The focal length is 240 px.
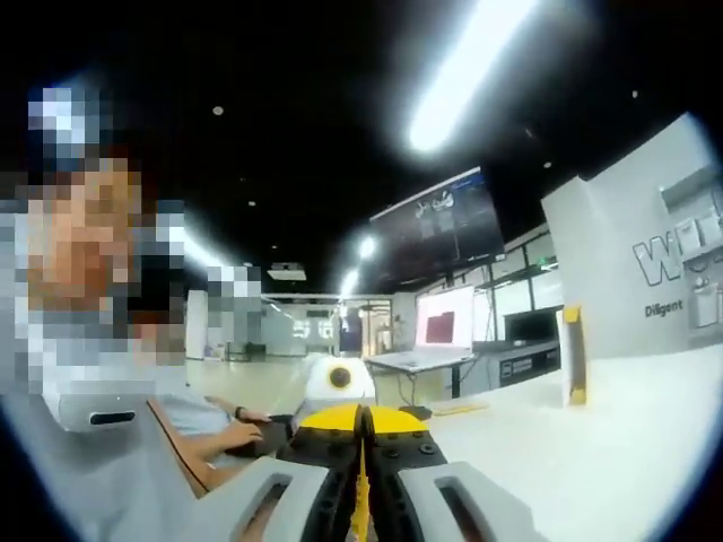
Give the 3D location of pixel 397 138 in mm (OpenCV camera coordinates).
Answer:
(310, -1453, 1899)

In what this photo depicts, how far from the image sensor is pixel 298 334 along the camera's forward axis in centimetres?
472.4

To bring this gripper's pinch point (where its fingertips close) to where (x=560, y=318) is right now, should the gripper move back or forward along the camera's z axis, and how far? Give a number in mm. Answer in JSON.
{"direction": "forward", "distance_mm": 300}

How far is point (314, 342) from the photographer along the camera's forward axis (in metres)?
4.720

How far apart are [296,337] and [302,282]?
1.188 meters

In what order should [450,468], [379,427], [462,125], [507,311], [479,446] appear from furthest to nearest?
1. [507,311]
2. [462,125]
3. [479,446]
4. [379,427]
5. [450,468]

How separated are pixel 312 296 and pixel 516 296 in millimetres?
4006

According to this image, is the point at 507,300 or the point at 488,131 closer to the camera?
the point at 488,131

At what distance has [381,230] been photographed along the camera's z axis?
1093 mm

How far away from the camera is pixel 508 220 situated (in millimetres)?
3151

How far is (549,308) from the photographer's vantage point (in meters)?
2.528

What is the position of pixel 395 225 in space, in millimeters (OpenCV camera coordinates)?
(140, -296, 1022)

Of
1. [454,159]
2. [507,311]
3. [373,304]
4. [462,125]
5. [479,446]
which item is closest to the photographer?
[479,446]

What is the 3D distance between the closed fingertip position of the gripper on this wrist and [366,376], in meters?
0.131

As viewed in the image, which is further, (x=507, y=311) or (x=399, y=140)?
(x=507, y=311)

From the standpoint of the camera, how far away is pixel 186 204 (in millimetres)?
2384

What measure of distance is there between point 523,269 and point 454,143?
8.713ft

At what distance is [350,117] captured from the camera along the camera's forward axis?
165.4 cm

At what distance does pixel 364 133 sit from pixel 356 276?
3.456 metres

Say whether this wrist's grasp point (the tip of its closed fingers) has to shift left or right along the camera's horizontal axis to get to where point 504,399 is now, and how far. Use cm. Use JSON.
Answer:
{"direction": "right", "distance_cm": 38.8}

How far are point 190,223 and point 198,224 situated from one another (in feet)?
0.447

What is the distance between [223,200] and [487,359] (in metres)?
3.543

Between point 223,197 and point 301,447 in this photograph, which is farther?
point 223,197

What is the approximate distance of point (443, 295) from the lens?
894mm

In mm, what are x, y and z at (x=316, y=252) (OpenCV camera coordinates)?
(-865, -728, 4272)

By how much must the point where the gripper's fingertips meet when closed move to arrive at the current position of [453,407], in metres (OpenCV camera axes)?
(0.228, 0.253, 0.429)

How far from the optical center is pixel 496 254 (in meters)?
0.662
